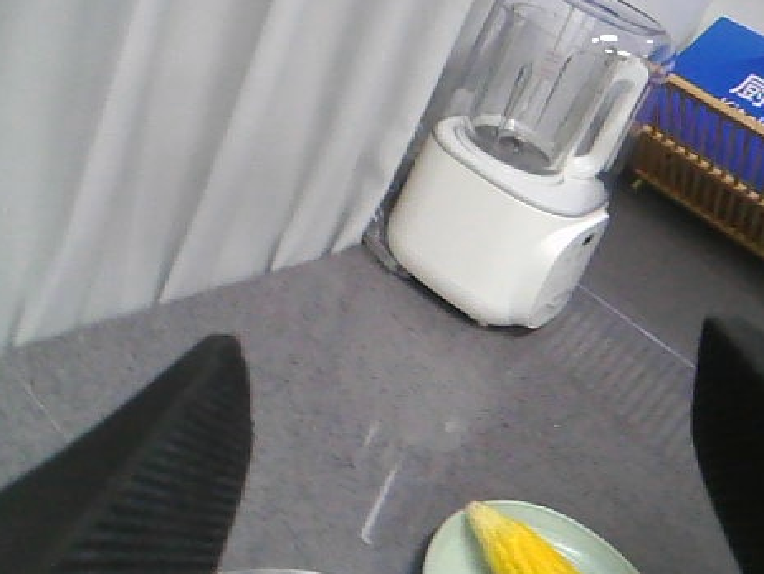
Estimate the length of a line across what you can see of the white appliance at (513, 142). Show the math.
Physical size ~ 20.2 cm
Endpoints: (450, 111), (606, 189)
Apparent size = sqrt((606 - 450)**2 + (189 - 111)**2) = 174 px
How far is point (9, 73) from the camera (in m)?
0.497
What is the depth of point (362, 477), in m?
0.633
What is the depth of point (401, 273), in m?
0.901
